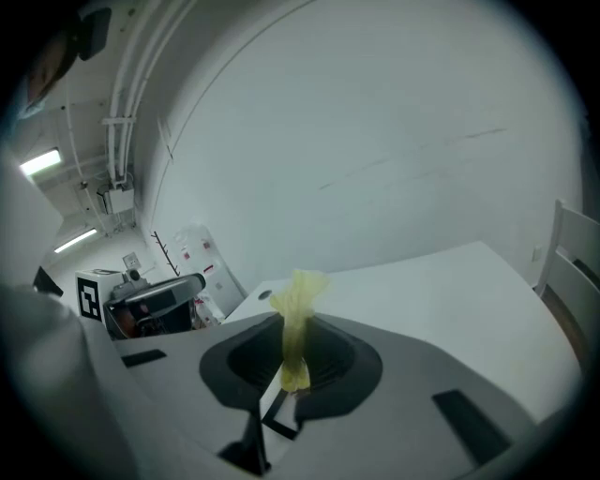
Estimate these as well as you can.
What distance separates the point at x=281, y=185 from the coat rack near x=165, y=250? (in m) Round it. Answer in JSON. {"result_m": 2.29}
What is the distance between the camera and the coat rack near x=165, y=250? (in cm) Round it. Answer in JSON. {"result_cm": 176}
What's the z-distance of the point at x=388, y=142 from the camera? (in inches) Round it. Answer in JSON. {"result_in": 18}
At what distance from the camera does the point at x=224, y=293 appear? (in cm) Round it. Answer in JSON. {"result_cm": 121}
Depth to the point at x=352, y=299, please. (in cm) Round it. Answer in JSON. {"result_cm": 35}
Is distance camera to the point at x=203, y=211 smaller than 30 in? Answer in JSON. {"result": false}
